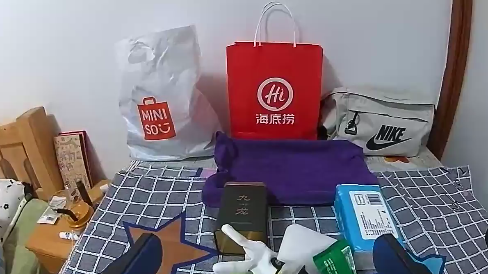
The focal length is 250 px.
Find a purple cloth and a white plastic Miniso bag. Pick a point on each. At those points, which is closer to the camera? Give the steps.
Purple cloth: pixel (300, 172), depth ≈ 58.9 cm
White plastic Miniso bag: pixel (170, 118), depth ≈ 52.2 cm
Comparison: 52.2 < 58.9
Closer to the camera: white plastic Miniso bag
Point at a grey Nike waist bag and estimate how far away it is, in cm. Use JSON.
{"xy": [387, 122], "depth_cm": 61.9}
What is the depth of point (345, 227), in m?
0.387
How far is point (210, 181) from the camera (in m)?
0.486
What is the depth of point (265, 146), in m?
0.646
